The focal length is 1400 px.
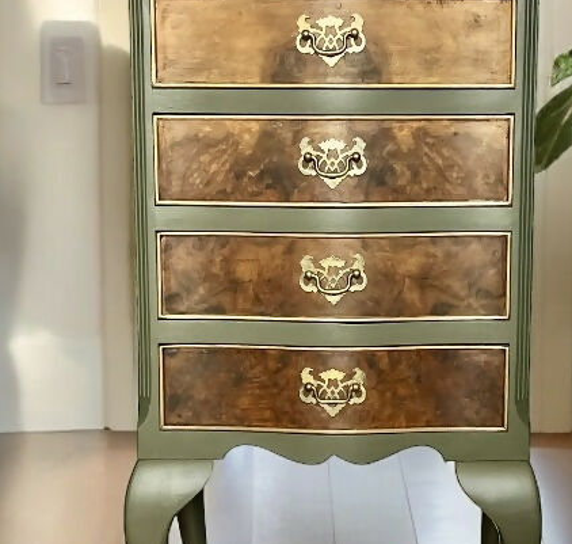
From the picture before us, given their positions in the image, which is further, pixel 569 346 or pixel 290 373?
pixel 569 346

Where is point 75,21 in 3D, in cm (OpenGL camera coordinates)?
(-42, 49, -279)

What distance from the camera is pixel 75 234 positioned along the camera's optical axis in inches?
112

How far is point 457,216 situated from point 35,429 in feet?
5.01

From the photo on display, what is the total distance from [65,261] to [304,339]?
1355 millimetres

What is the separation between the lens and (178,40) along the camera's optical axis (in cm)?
153

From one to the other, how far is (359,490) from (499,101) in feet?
3.60

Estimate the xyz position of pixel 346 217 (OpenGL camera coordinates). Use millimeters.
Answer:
(67, 60, -1545)

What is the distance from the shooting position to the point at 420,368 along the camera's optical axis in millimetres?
1578

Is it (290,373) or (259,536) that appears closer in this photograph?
(290,373)

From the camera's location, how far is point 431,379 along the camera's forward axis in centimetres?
158

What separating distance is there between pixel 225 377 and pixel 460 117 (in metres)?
0.39

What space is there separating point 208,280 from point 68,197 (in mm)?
1307

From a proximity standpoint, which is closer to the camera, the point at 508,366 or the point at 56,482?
the point at 508,366

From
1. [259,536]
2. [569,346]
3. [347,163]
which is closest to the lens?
[347,163]

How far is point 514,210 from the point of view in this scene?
1553 mm

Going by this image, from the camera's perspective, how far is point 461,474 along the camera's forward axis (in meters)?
1.60

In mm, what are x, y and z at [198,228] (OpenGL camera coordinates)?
(-97, 48, -1563)

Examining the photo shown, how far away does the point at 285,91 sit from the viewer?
1.53 m

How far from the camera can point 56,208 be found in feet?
9.26

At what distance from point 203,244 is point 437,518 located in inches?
35.8

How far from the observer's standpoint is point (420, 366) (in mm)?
1578

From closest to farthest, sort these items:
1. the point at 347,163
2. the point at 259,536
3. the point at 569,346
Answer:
the point at 347,163
the point at 259,536
the point at 569,346
